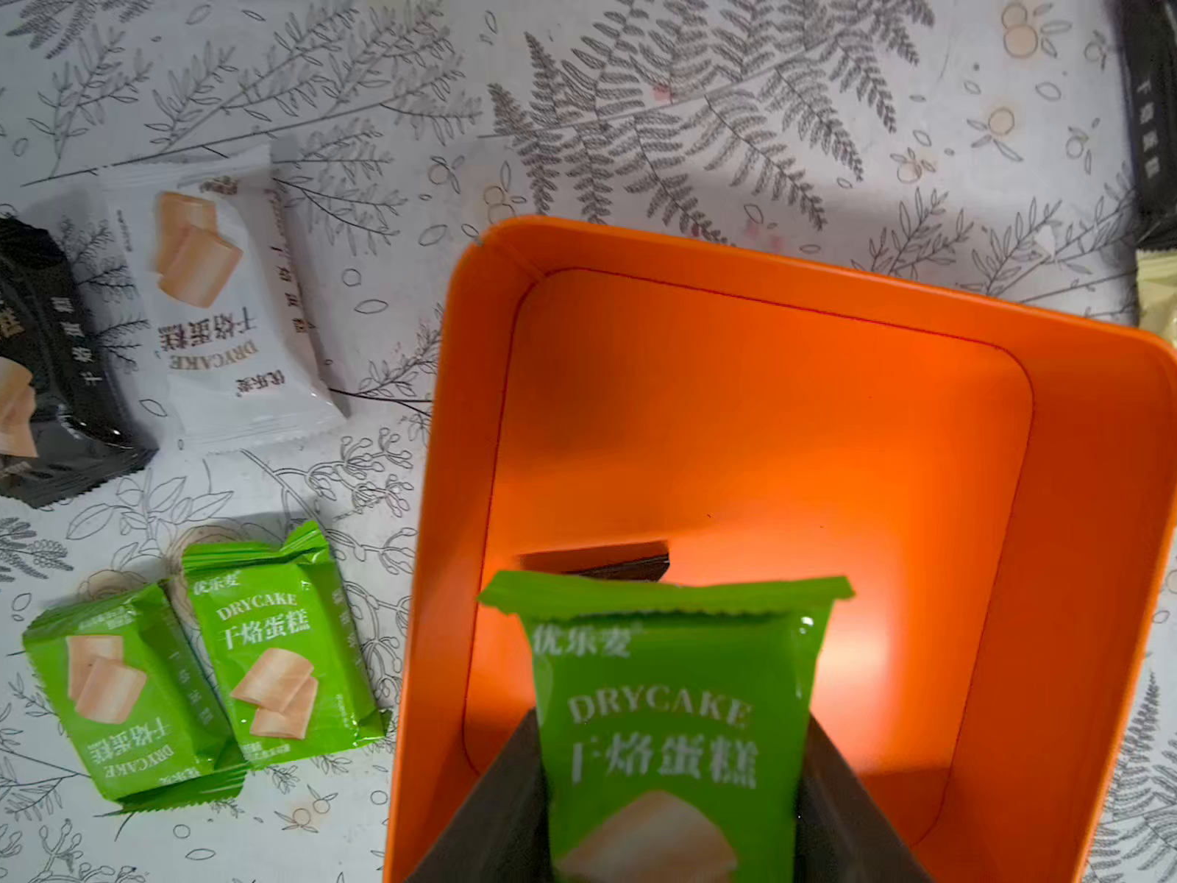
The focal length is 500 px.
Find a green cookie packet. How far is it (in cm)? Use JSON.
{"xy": [112, 657], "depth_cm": 17.2}
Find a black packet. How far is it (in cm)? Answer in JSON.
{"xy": [68, 421], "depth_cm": 16.3}
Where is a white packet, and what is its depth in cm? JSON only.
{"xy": [196, 215], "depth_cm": 15.5}
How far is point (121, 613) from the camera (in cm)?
17.0
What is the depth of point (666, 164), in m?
0.168
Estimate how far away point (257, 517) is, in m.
0.183
